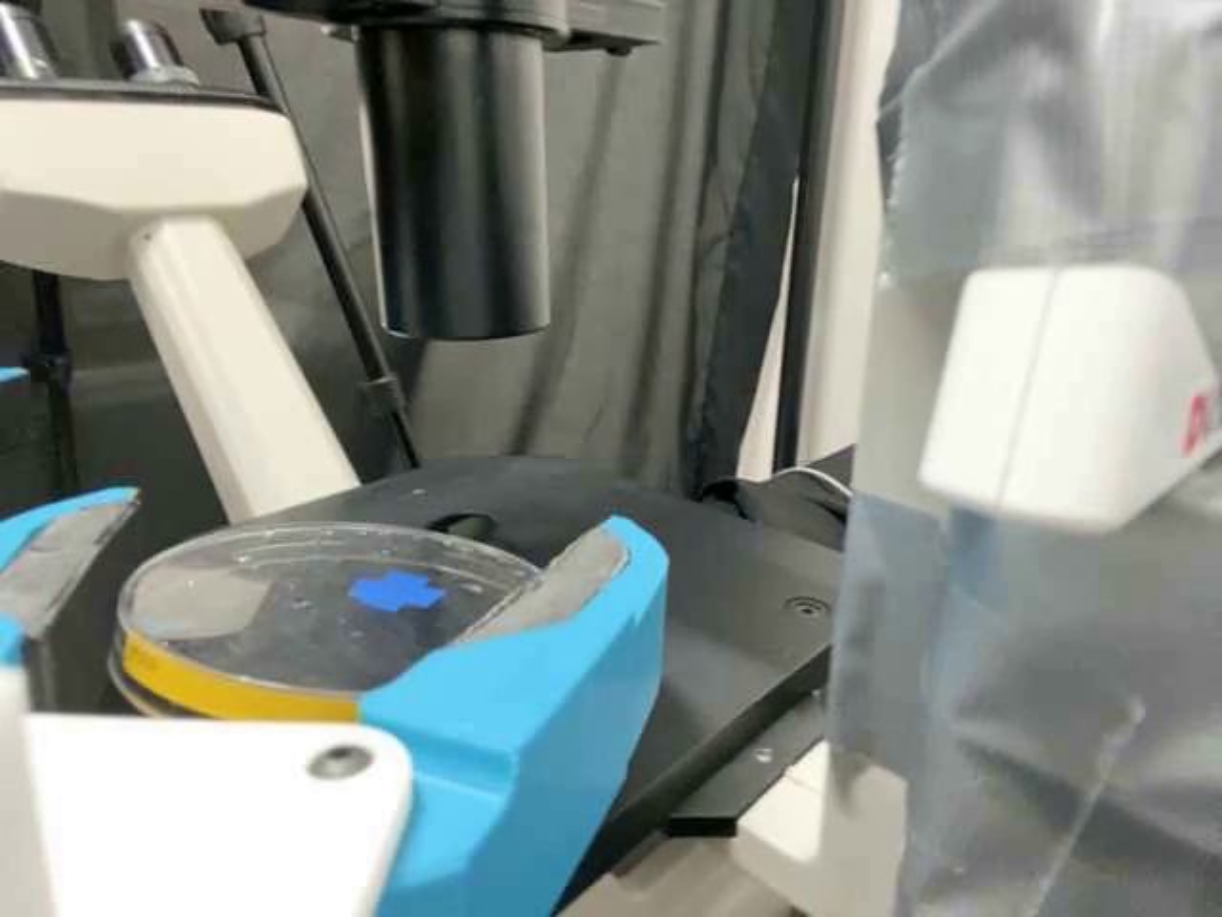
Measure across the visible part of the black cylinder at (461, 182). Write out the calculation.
Real size ~ 4.2 cm
Opposite edges: (372, 185), (544, 180)
Size in pixels = sqrt((544 - 372)**2 + (185 - 180)**2) = 172 px
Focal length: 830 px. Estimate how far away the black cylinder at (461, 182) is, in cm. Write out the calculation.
Distance = focal length * real size / size in pixels = 830 * 4.2 / 172 = 20.3 cm
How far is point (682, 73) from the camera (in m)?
0.899
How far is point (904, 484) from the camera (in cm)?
13.0
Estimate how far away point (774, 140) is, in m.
0.911
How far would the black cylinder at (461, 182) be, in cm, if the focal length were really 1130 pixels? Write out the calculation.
Distance = focal length * real size / size in pixels = 1130 * 4.2 / 172 = 27.6 cm
